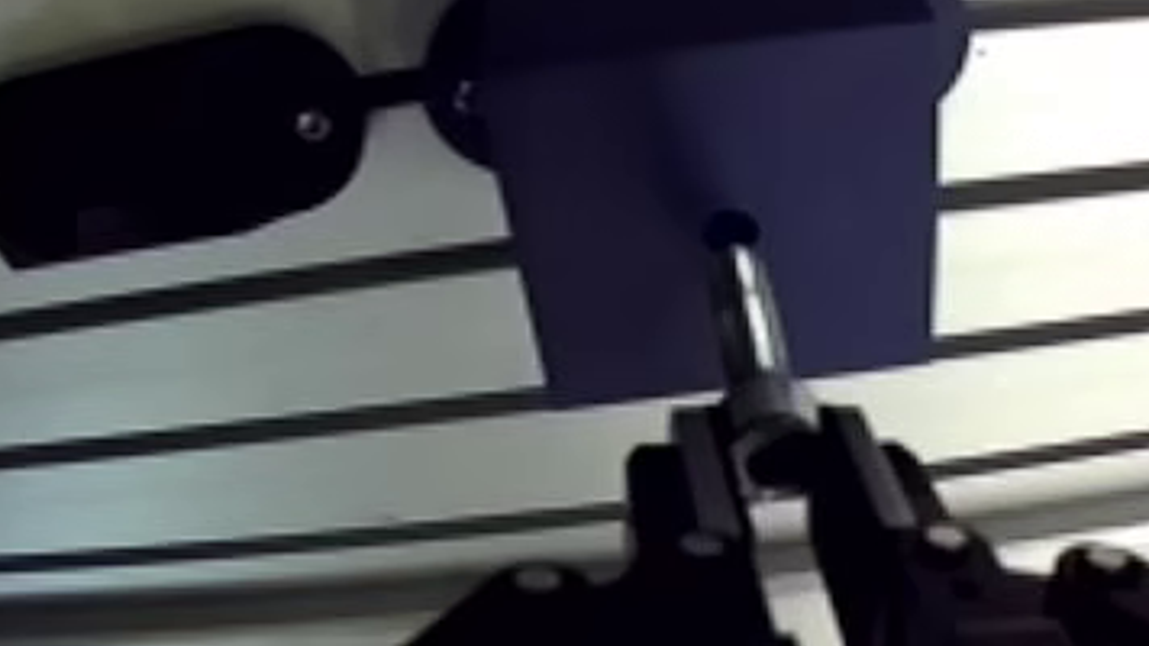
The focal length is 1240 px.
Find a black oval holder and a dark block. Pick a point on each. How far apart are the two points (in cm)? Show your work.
Black oval holder: pixel (156, 140), depth: about 26.4 cm
Dark block: pixel (721, 75), depth: about 19.1 cm
Gap in the image plane: about 11.4 cm
Depth gap = 26.4 - 19.1 = 7.3 cm
Distance = sqrt(gap in the image plane^2 + depth gap^2) = sqrt(11.4^2 + 7.3^2) = 13.5 cm
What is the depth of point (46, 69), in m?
0.267
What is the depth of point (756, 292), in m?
0.194
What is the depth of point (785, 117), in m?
0.195
